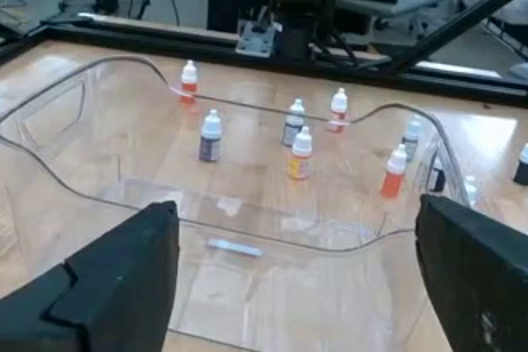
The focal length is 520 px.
1. To nest the white cap at (303, 140) onto the bottle at (399, 157), which horizontal direction must the white cap at (303, 140) move as the camera sees it: right or left?
Right
2. If this photo were placed immediately to the left of another photo, would the bottle at (399, 157) be closer to the join than to this photo's outer edge?
Yes
